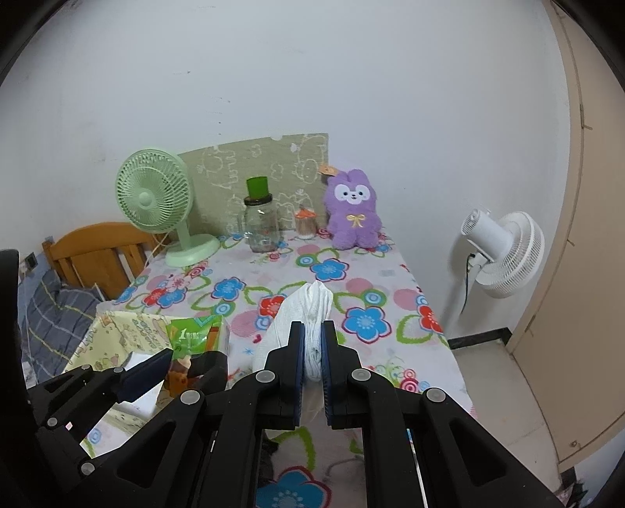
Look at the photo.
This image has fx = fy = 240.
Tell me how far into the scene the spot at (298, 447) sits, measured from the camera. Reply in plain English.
It's about 0.217 m away.
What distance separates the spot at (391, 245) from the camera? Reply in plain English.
The camera is 0.603 m from the spot at (391, 245).
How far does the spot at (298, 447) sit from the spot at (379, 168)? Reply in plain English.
~0.676 m
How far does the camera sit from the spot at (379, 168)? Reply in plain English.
Maybe 0.632 m.
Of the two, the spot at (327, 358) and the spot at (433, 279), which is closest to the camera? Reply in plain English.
The spot at (327, 358), it seems.
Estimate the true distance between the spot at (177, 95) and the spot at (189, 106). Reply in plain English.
They're about 0.063 m apart.
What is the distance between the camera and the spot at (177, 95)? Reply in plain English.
It's about 0.494 m away.
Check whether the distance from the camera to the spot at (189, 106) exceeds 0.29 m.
Yes
